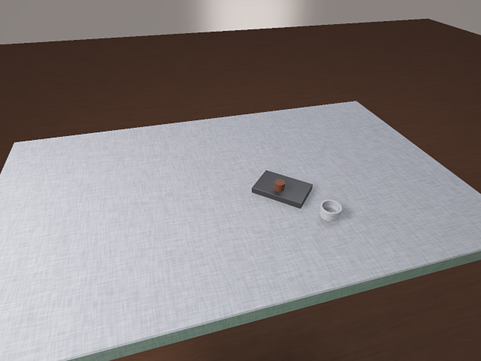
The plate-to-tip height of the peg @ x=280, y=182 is 1.6 centimeters.
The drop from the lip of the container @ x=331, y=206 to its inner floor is 1.6 centimeters.
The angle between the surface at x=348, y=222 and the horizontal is 0°.
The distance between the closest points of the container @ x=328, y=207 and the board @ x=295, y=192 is 3.3 centimeters.
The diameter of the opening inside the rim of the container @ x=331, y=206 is 3.2 centimeters.
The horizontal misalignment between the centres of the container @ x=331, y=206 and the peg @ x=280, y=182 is 10.6 centimeters.
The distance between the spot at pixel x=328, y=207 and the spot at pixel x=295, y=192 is 6.6 centimeters.
